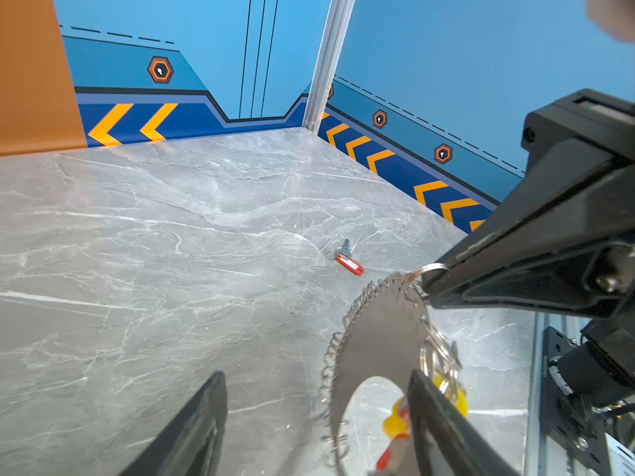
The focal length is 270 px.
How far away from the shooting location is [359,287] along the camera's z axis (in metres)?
0.398

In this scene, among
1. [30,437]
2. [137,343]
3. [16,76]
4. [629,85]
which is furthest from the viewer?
[629,85]

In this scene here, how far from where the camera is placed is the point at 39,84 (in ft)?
1.280

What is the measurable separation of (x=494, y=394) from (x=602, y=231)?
332 millimetres

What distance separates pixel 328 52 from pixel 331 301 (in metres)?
0.691

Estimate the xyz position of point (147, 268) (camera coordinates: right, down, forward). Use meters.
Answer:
(-0.200, 0.033, 0.317)

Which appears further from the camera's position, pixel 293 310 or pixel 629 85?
pixel 629 85

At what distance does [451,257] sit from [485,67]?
2.145 feet

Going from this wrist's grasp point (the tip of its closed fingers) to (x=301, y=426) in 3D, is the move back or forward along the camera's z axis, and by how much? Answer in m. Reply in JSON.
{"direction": "forward", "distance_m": 0.153}

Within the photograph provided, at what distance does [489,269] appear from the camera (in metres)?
0.105

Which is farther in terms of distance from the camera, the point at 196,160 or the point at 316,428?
the point at 196,160

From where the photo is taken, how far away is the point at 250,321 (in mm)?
308

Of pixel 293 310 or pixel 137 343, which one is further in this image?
pixel 293 310

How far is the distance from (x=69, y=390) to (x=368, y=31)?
85.5cm

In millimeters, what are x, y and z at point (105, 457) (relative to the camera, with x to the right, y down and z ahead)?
(-154, 150, 198)

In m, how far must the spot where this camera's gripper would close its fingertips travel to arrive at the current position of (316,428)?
0.194

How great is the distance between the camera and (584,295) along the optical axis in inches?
4.48

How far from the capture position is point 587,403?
0.341 metres

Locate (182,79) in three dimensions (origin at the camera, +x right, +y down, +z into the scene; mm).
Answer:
(-270, -298, 531)

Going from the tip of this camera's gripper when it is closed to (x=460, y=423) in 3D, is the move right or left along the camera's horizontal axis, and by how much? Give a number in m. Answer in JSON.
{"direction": "right", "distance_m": 0.037}

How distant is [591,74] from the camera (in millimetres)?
482

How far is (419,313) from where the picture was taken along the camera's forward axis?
0.123 meters

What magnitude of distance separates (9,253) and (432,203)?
30.90 inches

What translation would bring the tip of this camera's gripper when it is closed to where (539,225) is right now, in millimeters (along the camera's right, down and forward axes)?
(84, -54, 4)

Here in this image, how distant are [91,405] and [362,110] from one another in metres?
0.792

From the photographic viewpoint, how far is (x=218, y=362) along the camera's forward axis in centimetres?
26.7

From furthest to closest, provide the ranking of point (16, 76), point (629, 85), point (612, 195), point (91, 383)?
point (629, 85), point (16, 76), point (91, 383), point (612, 195)
